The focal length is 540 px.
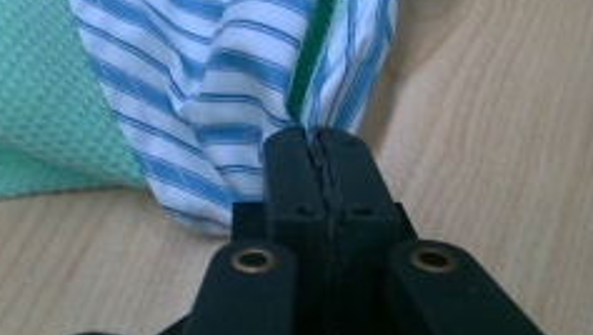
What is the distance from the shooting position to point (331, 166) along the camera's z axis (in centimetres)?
9.0

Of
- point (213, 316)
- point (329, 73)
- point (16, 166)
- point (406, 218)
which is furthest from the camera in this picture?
point (16, 166)

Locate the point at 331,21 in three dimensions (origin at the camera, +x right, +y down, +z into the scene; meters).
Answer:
(0.007, -0.030, 0.110)

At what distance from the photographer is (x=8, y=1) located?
0.119 metres

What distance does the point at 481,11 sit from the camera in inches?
5.64

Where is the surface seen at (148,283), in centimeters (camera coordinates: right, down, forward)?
(-3.4, 2.6, 12.2)

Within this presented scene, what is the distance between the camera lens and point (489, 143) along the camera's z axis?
0.425 feet

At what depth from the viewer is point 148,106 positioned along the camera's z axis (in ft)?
0.363

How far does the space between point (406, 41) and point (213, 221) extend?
72 mm

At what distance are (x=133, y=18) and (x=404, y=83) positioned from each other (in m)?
0.067

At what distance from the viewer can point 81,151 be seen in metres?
0.123

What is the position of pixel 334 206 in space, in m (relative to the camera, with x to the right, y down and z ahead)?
(0.006, 0.006, 0.084)

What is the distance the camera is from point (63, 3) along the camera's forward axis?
12.6cm

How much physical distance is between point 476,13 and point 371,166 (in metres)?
0.075

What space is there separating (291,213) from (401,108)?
0.065 metres

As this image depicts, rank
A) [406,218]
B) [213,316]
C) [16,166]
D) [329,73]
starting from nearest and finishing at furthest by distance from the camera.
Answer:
[213,316] → [406,218] → [329,73] → [16,166]

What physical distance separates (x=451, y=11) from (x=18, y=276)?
12.7 cm

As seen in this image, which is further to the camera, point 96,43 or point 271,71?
point 96,43

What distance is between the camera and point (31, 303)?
122mm

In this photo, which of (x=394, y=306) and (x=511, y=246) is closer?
(x=394, y=306)

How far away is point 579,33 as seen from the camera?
13.9 centimetres

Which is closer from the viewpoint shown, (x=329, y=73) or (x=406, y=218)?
(x=406, y=218)

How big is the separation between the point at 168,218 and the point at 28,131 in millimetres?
38
